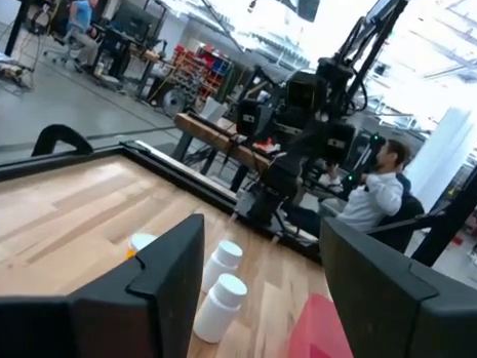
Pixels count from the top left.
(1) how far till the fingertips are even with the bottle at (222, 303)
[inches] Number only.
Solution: 7.8
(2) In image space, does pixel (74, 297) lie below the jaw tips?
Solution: Yes.
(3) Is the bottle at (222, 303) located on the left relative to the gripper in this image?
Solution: Yes.
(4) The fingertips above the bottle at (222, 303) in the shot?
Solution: Yes.
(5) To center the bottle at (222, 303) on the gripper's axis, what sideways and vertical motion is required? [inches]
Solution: 1.1 to the left; 7.9 down
